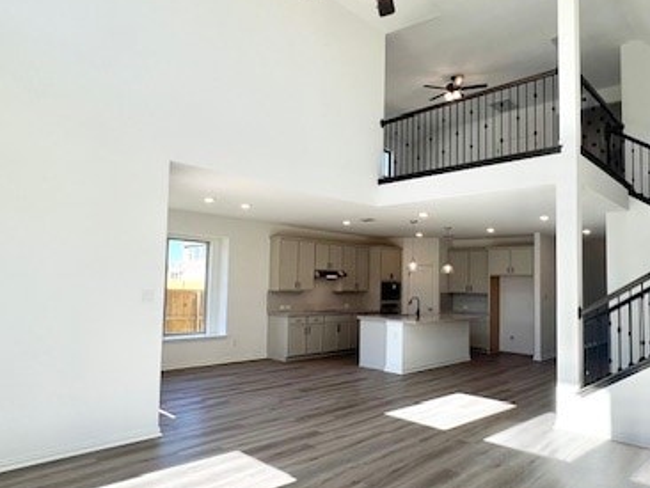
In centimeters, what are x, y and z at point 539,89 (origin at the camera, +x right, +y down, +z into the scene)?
(403, -289, 915)

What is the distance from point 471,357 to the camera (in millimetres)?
9526

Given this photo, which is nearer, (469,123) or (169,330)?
(169,330)

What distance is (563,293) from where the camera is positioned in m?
4.85

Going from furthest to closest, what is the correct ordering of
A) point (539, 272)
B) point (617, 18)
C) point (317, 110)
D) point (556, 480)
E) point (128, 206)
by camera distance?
point (539, 272) → point (617, 18) → point (317, 110) → point (128, 206) → point (556, 480)

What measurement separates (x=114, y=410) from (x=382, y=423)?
260 centimetres

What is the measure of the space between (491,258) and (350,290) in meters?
3.22

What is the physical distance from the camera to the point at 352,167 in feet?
21.1

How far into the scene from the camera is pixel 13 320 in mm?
3505

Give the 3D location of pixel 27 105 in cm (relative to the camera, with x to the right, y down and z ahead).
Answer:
(-231, -107, 365)

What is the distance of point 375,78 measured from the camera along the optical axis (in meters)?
6.91

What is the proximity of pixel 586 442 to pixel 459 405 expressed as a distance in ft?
5.03

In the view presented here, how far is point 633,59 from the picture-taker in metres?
7.81

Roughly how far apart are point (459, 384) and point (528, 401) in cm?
115

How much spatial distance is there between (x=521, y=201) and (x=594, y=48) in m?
3.83

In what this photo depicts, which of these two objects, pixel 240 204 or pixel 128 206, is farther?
pixel 240 204

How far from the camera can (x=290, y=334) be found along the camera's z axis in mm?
8761

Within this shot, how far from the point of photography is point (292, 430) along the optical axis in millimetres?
4547

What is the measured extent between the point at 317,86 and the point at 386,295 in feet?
19.6

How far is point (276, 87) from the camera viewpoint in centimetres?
549

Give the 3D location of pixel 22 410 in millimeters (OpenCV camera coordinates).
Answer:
(-2330, 1289, 3533)

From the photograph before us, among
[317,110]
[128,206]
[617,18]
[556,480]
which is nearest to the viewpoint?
[556,480]

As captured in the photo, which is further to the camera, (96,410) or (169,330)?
(169,330)
